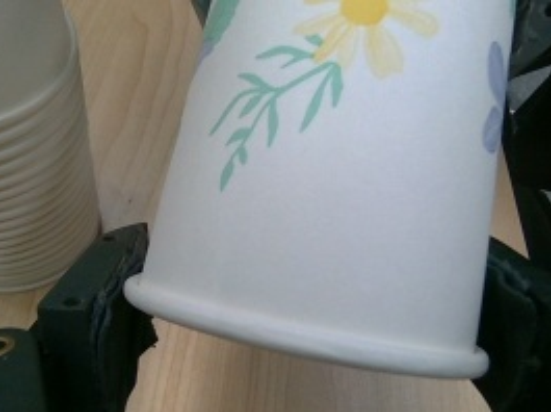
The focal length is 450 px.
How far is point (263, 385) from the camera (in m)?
0.19
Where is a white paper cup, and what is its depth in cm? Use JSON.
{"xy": [317, 254], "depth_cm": 6.1}
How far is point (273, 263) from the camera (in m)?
0.06
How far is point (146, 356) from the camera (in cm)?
18.7
